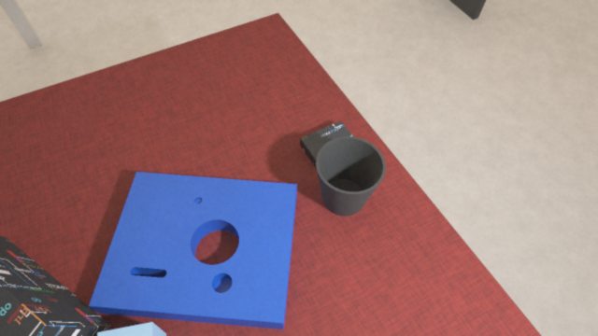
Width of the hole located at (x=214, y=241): 5.4 cm
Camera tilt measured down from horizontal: 57°
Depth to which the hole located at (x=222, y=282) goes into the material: 1.7 cm
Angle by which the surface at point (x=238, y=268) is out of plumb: 90°
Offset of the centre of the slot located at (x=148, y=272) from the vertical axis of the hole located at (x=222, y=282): 7.9 cm
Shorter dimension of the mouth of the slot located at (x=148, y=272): 0.9 cm
